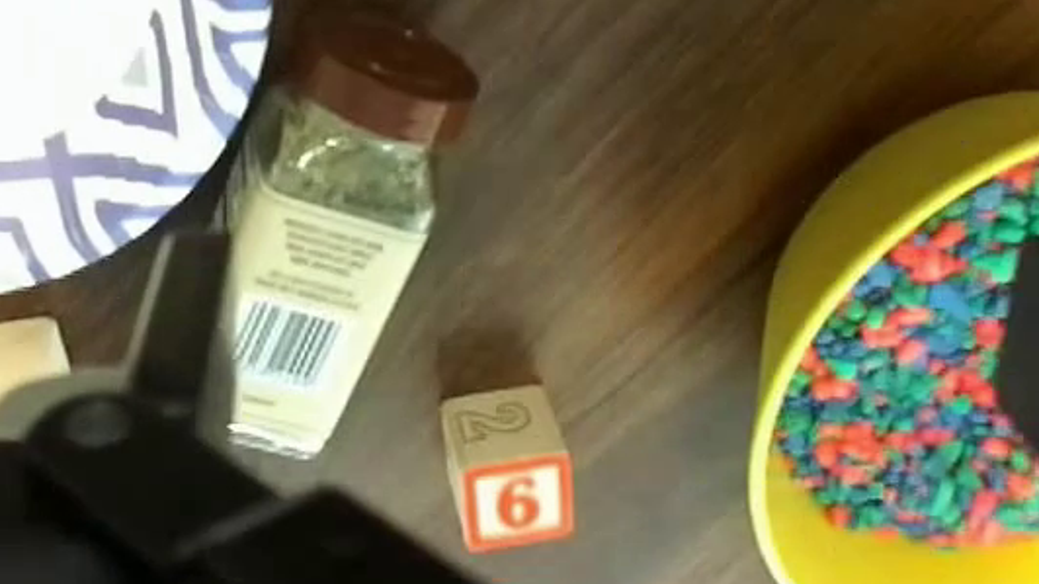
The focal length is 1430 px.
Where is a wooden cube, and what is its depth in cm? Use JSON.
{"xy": [504, 450], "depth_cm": 38.9}
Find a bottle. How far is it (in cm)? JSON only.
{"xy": [331, 200], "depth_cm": 32.6}
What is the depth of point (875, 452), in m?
0.386
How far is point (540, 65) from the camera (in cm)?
36.4
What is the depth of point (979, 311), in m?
0.369
